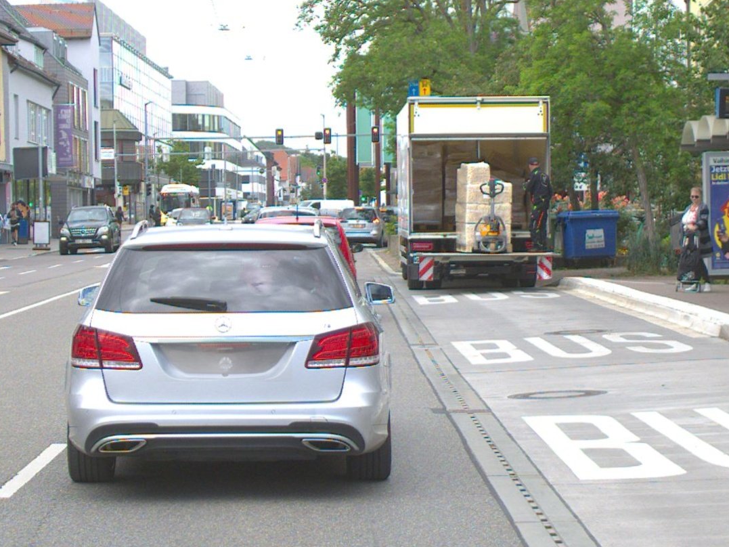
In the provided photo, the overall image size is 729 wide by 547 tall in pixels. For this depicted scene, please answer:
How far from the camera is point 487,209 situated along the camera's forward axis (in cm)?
4029

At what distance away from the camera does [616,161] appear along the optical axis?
54505mm

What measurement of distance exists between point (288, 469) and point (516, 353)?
12271 millimetres

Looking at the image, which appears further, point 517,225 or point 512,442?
point 517,225

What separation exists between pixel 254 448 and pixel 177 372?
1.84 feet

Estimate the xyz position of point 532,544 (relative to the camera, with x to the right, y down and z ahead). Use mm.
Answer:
(779, 1251, 10836)

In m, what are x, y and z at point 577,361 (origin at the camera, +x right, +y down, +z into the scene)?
(2.07, 0.85, 22.69)

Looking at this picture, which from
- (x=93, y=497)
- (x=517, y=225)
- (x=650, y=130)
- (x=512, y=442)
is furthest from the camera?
(x=650, y=130)

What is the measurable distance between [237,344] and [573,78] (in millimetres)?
36118

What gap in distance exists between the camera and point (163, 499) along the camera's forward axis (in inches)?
484

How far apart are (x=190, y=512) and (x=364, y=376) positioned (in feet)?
3.73

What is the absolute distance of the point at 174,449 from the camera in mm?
11833

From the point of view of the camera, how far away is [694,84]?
4678 cm

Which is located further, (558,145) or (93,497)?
(558,145)

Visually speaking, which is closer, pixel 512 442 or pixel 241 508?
pixel 241 508

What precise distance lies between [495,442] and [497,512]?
10.9 ft

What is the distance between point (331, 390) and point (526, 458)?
9.76ft

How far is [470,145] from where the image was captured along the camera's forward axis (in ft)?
157

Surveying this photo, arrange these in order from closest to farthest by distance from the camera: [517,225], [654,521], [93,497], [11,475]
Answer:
[654,521], [93,497], [11,475], [517,225]

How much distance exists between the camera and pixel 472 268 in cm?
4172

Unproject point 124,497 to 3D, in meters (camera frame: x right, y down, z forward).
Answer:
(-1.30, 1.21, 12.58)

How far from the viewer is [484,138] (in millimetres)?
47748

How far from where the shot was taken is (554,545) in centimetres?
1083
